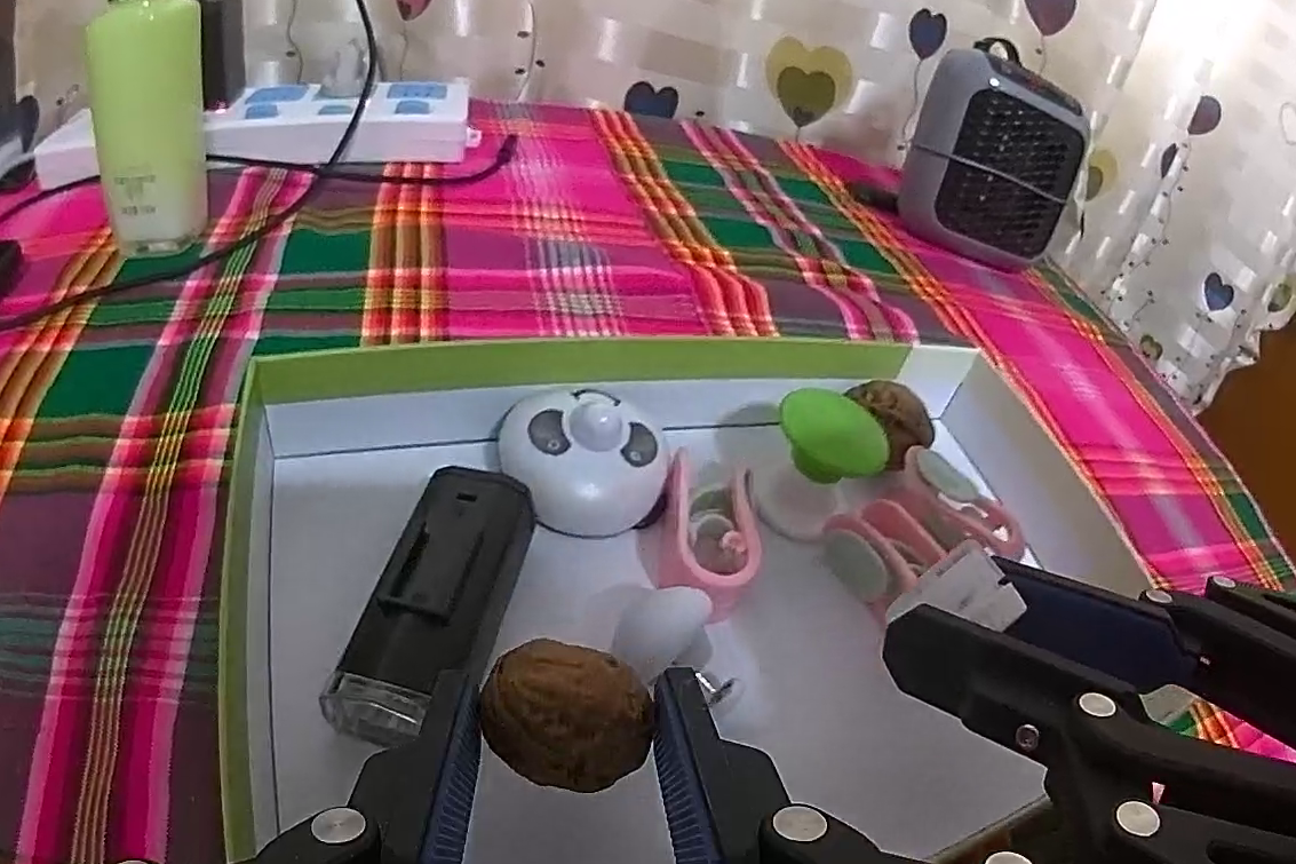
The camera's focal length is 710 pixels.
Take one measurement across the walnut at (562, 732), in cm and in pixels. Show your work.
Real span: about 2.4 cm
Edges: (551, 785), (581, 646)
Span in pixels = sqrt((581 - 551)^2 + (785 - 646)^2) = 142 px
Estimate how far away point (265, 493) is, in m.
0.164
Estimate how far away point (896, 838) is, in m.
0.137
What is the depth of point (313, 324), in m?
0.225
